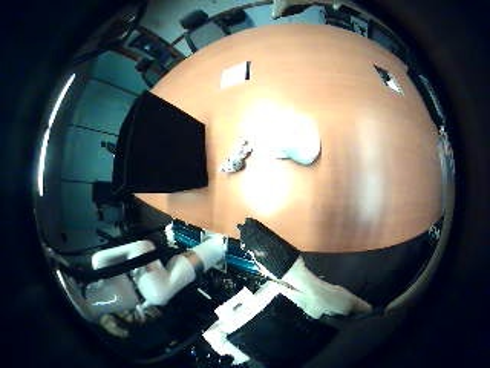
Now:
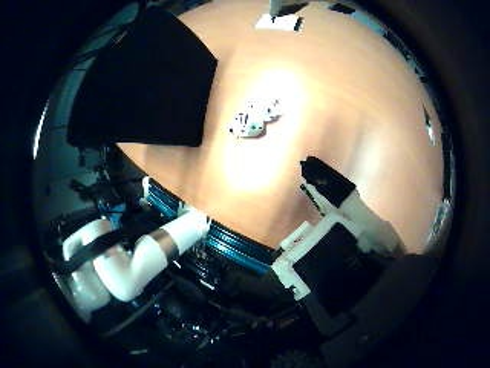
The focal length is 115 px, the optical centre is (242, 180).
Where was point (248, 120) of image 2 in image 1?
[230, 160]
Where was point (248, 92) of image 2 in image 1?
[228, 142]
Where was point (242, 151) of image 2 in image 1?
[235, 181]
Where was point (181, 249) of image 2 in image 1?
[206, 265]
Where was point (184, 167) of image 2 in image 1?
[200, 204]
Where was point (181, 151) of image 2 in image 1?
[195, 192]
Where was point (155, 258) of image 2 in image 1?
[185, 270]
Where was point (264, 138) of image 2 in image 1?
[246, 170]
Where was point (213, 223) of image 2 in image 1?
[230, 242]
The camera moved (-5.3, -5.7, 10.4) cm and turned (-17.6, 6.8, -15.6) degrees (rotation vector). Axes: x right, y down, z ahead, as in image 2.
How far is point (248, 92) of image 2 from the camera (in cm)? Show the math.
Match in image 1: (228, 142)
Lens distortion: too large to triangulate
Depth ~ 22.9 cm
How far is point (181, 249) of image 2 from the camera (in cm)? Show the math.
Match in image 1: (206, 265)
Lens distortion: too large to triangulate
Depth ~ 25.4 cm
